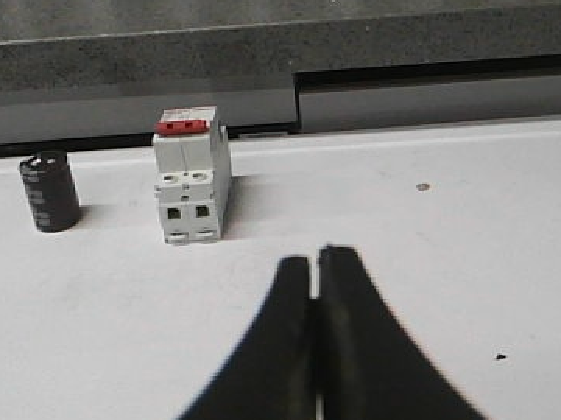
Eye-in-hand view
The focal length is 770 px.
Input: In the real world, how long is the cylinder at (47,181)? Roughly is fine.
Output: 0.05 m
